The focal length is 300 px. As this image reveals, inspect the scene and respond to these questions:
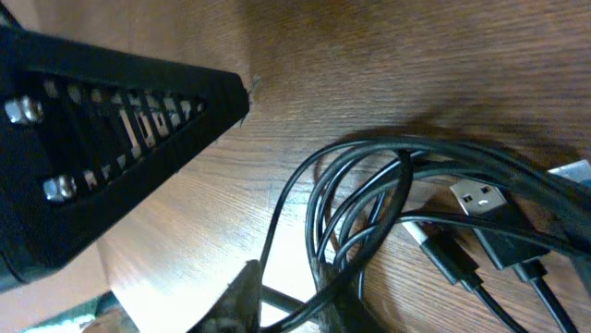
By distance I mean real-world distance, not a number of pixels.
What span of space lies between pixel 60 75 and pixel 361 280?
141 millimetres

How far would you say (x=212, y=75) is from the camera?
10.5 cm

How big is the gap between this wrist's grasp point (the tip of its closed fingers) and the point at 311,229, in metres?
0.055

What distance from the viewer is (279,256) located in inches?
7.69

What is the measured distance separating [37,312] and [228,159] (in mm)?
730

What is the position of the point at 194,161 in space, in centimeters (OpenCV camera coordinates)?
(-8.2, -0.3, 25.0)

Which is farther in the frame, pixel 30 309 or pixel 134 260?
pixel 30 309

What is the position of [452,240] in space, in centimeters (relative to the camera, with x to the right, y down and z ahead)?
(5.8, 2.8, 10.9)

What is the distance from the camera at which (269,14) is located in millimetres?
155

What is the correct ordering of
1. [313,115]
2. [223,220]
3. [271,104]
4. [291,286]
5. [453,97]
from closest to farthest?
[453,97], [313,115], [271,104], [291,286], [223,220]

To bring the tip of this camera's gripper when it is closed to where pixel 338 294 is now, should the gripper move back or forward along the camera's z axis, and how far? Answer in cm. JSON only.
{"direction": "back", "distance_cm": 2.4}

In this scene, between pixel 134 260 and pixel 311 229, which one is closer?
pixel 311 229

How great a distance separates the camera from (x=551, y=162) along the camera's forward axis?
0.287ft

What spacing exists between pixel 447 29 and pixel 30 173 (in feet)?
0.427

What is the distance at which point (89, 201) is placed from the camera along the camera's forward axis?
82 millimetres

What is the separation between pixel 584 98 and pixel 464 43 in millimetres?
36

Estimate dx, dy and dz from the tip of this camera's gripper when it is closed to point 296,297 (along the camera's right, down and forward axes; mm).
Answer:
(3, 50, 98)

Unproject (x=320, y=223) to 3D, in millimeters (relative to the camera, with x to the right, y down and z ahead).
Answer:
(14, 29, 148)

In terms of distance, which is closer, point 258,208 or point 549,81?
point 549,81

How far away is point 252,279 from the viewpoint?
3.09 inches

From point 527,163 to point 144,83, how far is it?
0.392 ft

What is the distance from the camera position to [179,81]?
9.8cm

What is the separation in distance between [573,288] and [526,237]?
27 millimetres

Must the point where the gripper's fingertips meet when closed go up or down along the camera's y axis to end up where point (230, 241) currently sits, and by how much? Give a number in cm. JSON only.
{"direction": "down", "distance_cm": 2.6}

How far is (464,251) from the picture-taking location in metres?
0.108

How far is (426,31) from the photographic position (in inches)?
4.09

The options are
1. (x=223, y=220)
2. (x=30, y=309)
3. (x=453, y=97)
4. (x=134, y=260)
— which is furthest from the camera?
(x=30, y=309)
